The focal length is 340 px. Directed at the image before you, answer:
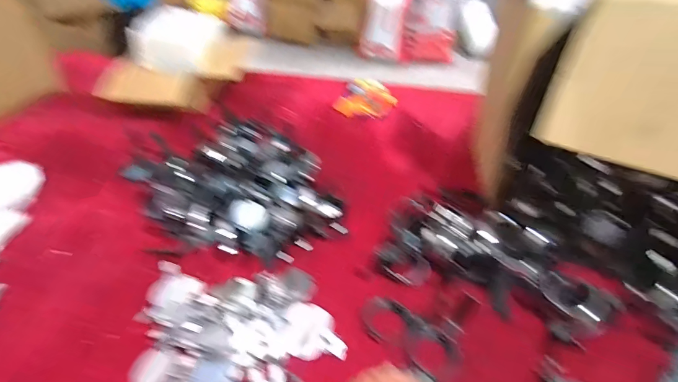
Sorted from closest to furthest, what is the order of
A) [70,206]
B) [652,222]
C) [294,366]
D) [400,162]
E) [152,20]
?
[294,366], [652,222], [70,206], [400,162], [152,20]

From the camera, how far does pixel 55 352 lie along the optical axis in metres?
0.54

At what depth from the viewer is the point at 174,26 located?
1.22 m

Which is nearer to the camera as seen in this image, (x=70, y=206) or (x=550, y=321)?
(x=550, y=321)

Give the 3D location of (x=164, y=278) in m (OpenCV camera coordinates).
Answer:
(-0.317, 0.158, 0.626)

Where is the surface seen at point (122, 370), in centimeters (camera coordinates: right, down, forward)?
(-32.0, 26.5, 50.9)

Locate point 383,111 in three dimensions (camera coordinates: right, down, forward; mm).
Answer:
(152, -267, 1164)

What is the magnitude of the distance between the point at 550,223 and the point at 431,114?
80.5cm

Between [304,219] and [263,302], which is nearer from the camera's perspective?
[263,302]

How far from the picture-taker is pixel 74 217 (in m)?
0.77

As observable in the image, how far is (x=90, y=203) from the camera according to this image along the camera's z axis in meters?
0.81

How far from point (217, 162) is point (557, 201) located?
0.77 m

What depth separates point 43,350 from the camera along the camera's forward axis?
54.3 centimetres

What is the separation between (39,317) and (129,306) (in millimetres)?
144

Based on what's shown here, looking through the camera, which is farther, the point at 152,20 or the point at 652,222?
the point at 152,20

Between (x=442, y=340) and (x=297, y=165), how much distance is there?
0.49 meters

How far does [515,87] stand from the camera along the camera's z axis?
2.266ft

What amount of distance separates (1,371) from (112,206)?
379mm

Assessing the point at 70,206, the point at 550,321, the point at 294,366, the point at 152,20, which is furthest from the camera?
the point at 152,20

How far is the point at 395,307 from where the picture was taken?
0.60m

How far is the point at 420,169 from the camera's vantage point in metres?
0.99

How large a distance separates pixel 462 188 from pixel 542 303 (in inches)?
14.48

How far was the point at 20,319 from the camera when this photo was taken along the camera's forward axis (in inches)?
22.50
